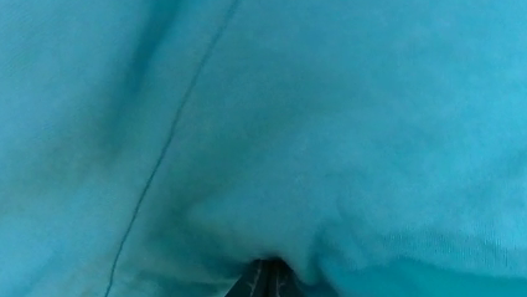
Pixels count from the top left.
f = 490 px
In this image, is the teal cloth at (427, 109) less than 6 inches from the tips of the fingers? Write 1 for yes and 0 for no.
1
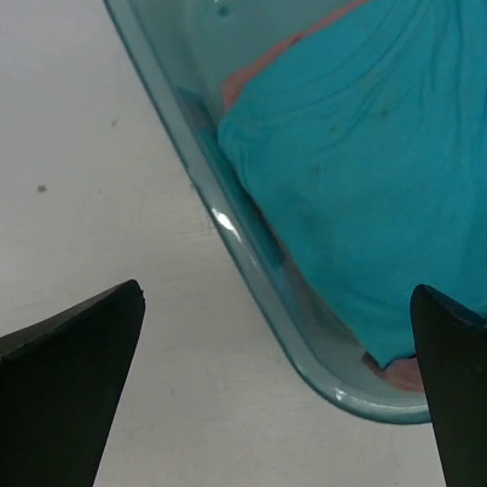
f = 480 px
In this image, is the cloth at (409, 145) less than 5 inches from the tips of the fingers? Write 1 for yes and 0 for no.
0
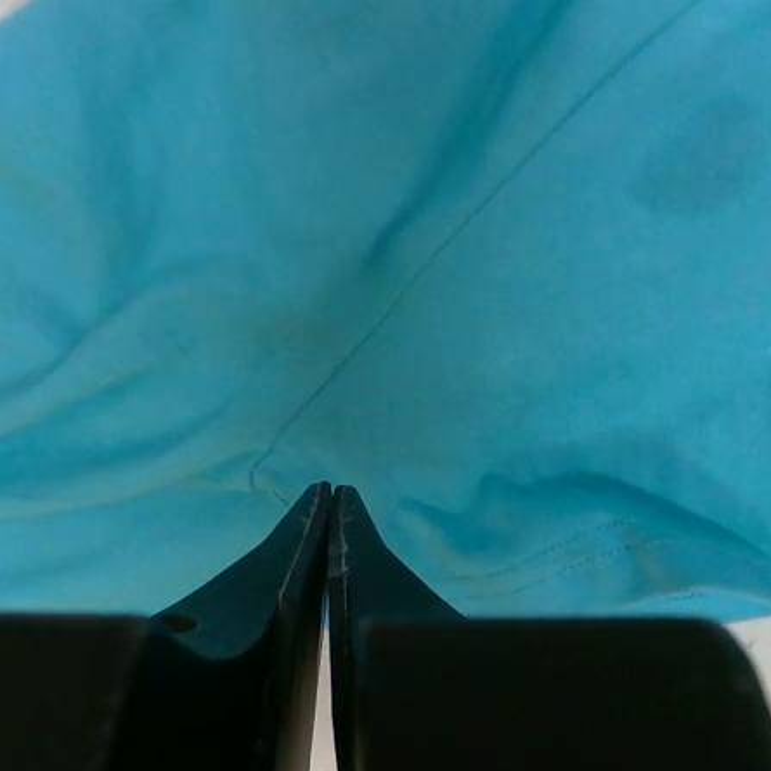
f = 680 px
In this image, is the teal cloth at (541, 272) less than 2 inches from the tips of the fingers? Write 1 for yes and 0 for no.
0
